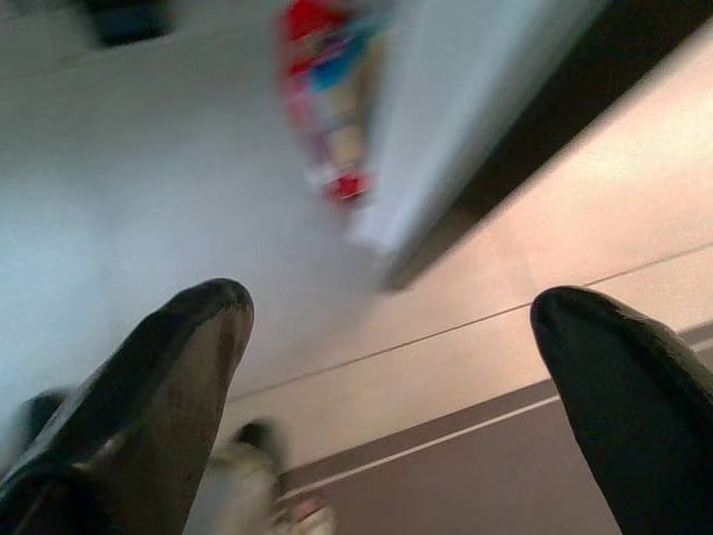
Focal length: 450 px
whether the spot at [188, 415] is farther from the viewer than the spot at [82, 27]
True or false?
false

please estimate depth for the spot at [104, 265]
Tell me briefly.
Roughly 66.0 centimetres.

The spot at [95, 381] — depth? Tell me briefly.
Roughly 6.3 centimetres from the viewpoint.

